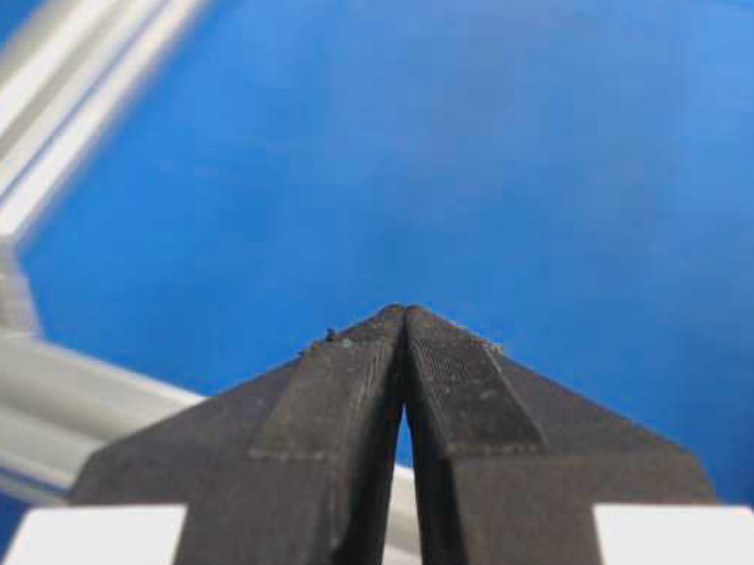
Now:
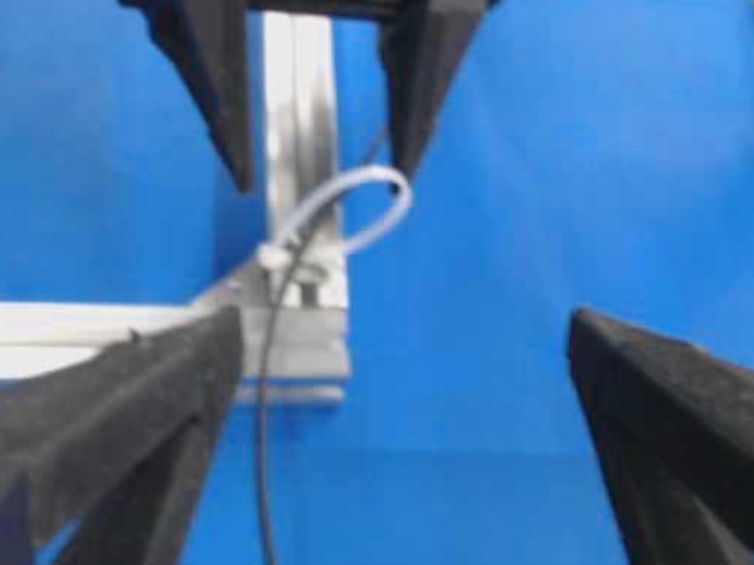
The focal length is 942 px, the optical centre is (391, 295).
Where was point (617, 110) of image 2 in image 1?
out of view
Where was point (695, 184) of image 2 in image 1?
out of view
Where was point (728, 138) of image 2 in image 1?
out of view
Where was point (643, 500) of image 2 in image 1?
on the gripper
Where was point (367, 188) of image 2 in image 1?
out of view
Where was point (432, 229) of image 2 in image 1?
out of view
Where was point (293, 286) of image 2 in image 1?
out of view
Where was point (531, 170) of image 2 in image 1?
out of view
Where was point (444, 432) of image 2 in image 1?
out of view
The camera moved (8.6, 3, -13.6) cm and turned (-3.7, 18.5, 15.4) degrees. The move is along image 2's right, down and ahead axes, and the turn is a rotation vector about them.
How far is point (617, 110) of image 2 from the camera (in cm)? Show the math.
In image 1: out of view, so can't triangulate
Depth ~ 47.7 cm
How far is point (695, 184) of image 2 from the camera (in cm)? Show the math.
In image 1: out of view, so can't triangulate
Depth ~ 45.8 cm
